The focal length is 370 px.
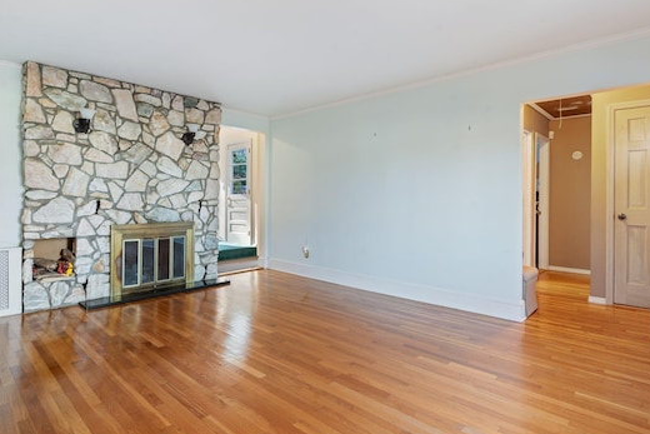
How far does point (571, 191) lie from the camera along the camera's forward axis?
5.81 metres

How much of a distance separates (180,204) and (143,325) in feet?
6.28

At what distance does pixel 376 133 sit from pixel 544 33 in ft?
7.16

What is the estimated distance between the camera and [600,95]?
13.5 ft

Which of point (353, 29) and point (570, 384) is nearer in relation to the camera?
point (570, 384)

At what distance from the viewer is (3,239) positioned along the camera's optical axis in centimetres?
387

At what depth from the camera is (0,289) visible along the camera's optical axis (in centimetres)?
380

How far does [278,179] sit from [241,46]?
2.98 metres

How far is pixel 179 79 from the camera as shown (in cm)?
426

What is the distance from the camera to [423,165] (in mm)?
4226

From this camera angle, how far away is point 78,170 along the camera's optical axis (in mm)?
4156

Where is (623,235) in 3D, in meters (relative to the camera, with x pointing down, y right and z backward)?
(0.21, 3.37, -4.04)

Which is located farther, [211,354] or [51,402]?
[211,354]

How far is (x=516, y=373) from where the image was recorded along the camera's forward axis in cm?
252

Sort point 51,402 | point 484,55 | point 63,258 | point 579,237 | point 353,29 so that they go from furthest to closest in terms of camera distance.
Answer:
point 579,237 > point 63,258 > point 484,55 > point 353,29 > point 51,402

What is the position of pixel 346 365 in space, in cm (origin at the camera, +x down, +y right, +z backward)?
(106, 16, -267)

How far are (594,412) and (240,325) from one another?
8.90 ft

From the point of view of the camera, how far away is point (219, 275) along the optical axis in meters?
5.72

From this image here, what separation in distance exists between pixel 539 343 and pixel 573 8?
258cm

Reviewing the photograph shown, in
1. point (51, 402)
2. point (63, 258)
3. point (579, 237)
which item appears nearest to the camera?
point (51, 402)

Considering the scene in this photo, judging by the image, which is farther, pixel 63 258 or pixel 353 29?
pixel 63 258

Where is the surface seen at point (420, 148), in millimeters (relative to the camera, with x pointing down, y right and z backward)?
(-815, 1129, -4244)

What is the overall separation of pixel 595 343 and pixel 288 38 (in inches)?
142
